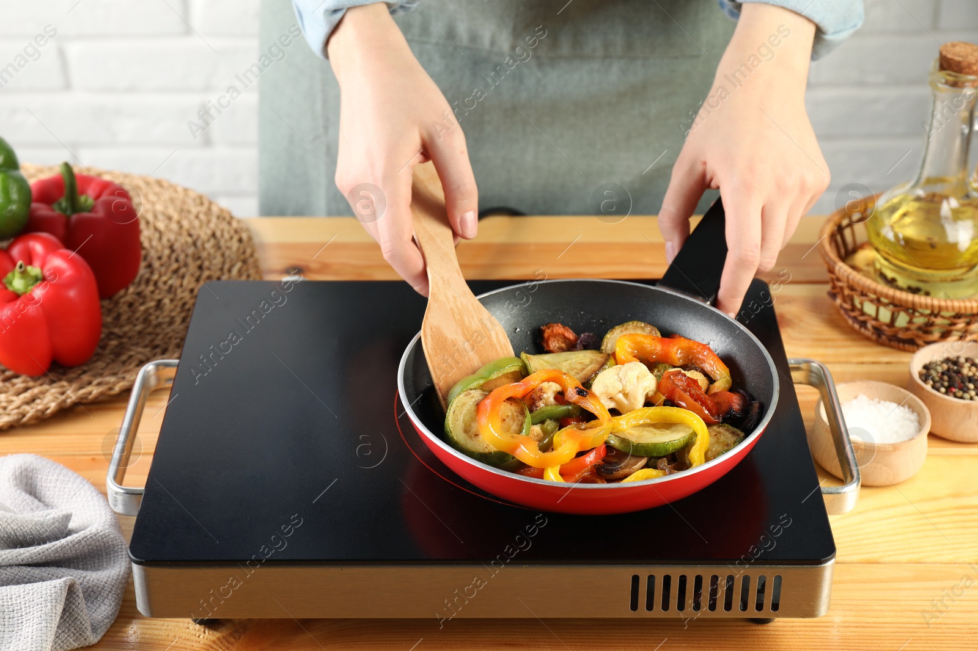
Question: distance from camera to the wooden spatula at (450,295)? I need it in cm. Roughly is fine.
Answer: 75 cm

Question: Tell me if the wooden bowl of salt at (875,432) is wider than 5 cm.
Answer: yes

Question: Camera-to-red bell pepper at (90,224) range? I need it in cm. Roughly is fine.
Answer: 95 cm

